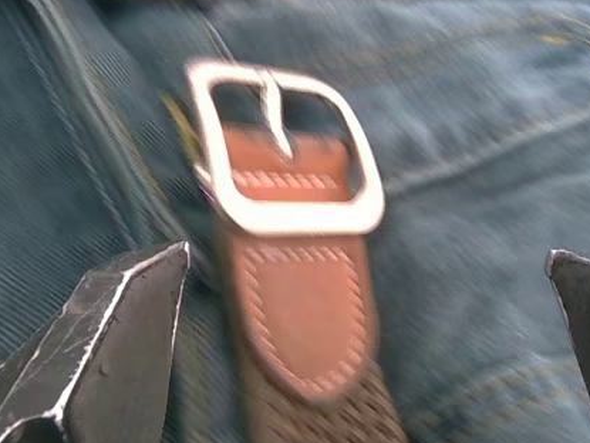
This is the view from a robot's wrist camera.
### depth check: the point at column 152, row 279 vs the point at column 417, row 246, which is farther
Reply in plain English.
That's the point at column 417, row 246.

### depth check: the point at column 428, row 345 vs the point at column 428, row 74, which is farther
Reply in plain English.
That's the point at column 428, row 74.

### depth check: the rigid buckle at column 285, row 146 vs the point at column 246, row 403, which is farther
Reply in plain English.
That's the rigid buckle at column 285, row 146.

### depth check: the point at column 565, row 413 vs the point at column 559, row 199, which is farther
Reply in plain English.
That's the point at column 559, row 199.

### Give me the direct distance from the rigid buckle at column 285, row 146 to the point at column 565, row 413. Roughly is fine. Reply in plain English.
Looks like 0.09 m.

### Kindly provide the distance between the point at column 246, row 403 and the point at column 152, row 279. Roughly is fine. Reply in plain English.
Just about 0.04 m.

